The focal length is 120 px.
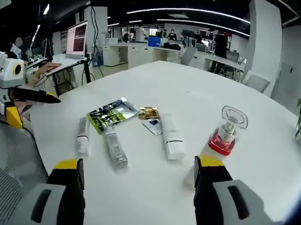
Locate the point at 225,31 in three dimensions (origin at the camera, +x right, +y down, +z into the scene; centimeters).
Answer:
(369.5, -371.2, 386.1)

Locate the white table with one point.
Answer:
[253, 157]

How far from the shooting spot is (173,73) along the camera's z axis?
776mm

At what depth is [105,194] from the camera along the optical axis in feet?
0.582

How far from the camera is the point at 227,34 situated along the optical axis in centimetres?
387.7

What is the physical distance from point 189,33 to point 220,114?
5.463 metres

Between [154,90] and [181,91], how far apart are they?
12.7 centimetres

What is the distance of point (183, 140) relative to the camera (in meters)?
0.308

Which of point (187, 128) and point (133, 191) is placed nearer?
point (133, 191)

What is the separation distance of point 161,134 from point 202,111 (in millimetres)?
202

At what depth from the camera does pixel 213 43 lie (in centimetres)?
378.4

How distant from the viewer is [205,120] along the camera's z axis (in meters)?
0.381

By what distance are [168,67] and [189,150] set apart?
0.774 m

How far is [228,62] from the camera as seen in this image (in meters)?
2.046

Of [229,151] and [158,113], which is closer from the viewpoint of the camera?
[229,151]

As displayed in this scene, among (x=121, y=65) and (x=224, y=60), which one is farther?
(x=121, y=65)

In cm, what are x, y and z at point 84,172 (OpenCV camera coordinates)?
(-13.7, 13.3, 20.8)

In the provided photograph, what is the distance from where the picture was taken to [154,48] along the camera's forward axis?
2435 mm
